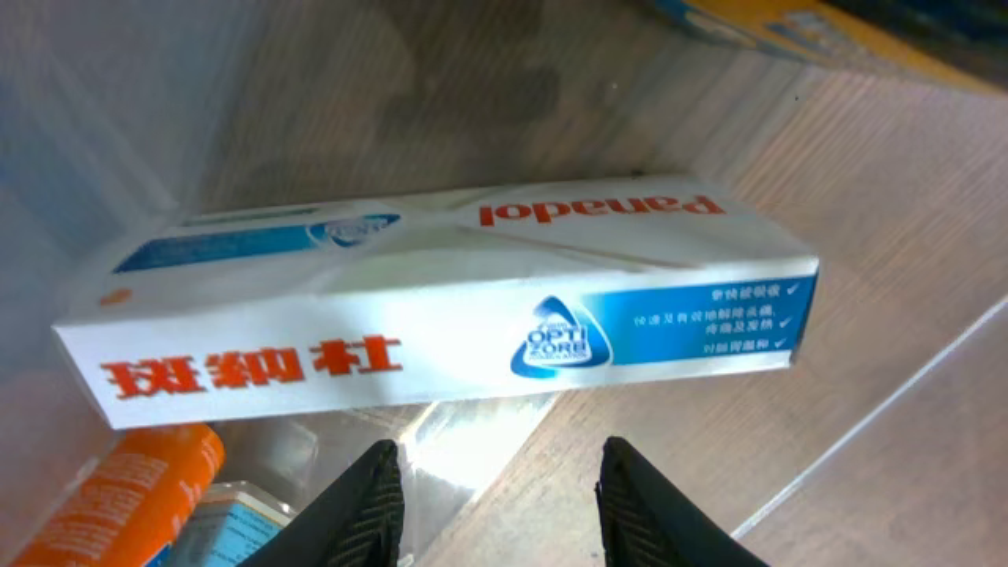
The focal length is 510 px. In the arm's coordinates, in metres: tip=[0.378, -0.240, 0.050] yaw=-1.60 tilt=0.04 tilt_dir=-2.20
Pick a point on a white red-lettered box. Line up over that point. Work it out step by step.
White red-lettered box: at (512, 290)
Going straight down, the gripper lands at: (497, 311)
Gap right in the image ≈ 0.001 m
Gap up in the image ≈ 0.036 m
Image right, in the arm's axes = (cos(yaw), sin(yaw)) = (cos(-1.60), sin(-1.60)) = (-0.029, -1.000)
Image up, in the arm's axes = (-sin(yaw), cos(yaw)) = (1.000, -0.029)
Move = gap right · image right + gap up · image up = 0.001 · (-0.029, -1.000) + 0.036 · (1.000, -0.029) = (0.036, -0.002) m
Target = tip + move = (0.378, -0.240) + (0.036, -0.002) = (0.414, -0.242) m
Length of the move = √(0.036² + (-0.002)²) = 0.036 m
Lined up before moving (within 0.02 m)? 0.036 ≥ 0.02, so no
